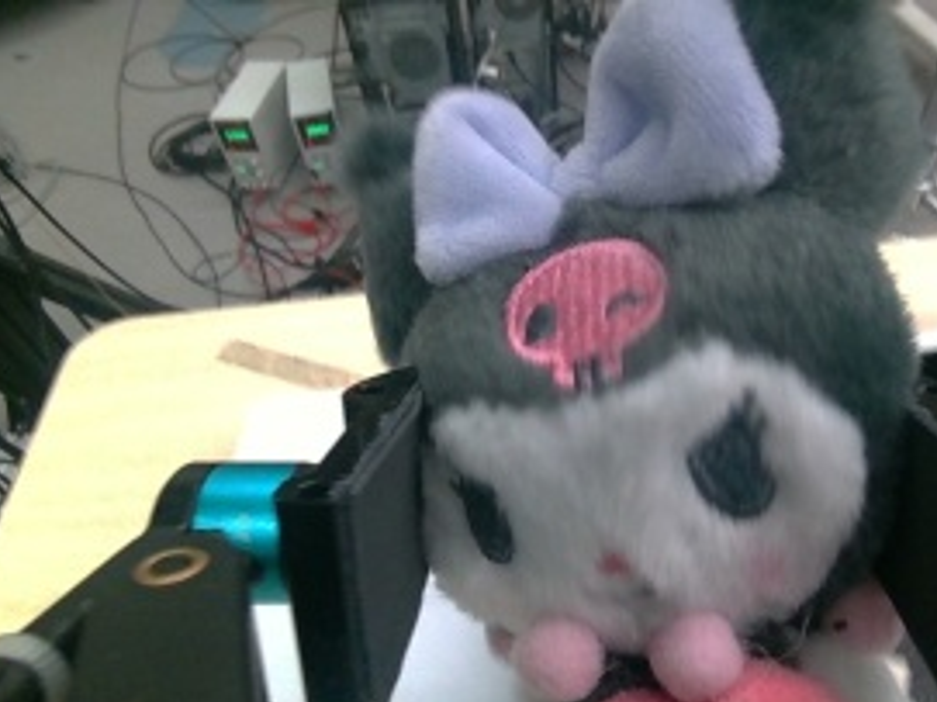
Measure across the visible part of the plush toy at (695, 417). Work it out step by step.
Physical span ≈ 5.7 cm
Endpoints: (432, 430), (905, 408)
Span in pixels = sqrt((905 - 432)^2 + (430 - 408)^2) = 474 px
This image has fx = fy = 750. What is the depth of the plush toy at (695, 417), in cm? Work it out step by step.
Depth = focal length * physical span / span in pixels = 750 * 5.7 / 474 = 9.0 cm
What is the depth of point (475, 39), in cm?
131.6
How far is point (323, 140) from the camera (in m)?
1.342
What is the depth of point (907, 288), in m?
0.323
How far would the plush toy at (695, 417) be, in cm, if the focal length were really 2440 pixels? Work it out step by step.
Depth = focal length * physical span / span in pixels = 2440 * 5.7 / 474 = 29.3 cm
